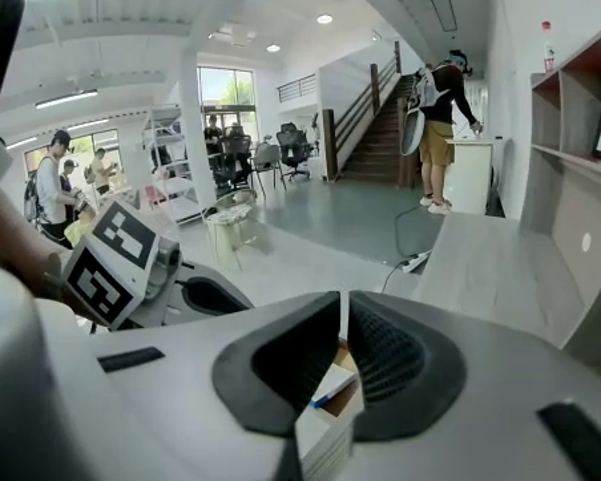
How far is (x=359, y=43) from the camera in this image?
9.353 feet

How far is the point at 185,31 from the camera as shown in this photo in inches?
67.33

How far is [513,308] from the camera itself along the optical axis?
31.5 cm

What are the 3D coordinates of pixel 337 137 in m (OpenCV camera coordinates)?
(0.650, -1.931, 3.413)

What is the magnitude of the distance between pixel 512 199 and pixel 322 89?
3347mm

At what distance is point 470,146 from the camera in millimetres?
1047

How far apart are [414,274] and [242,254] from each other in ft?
5.687

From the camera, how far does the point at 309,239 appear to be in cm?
186.3

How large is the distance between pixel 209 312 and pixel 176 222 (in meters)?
3.559

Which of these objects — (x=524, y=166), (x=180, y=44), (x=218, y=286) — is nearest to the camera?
(x=218, y=286)

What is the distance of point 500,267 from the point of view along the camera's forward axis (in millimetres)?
429

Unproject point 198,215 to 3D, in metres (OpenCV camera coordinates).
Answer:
(-1.718, -0.357, 3.320)

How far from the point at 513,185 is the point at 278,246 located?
2.274m

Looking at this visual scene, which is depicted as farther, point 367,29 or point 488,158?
point 367,29

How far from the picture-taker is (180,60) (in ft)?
6.882

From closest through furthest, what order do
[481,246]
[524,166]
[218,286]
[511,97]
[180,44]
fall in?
[218,286]
[481,246]
[524,166]
[511,97]
[180,44]

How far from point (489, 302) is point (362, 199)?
2.319 m

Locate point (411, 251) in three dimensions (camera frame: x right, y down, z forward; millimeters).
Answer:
(815, 112, 1373)

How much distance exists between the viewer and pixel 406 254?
1.368 meters

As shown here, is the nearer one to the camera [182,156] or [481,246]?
[481,246]

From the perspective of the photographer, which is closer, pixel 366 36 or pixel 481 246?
pixel 481 246

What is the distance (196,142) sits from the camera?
9.104 feet

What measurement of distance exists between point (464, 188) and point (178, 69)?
3915 millimetres
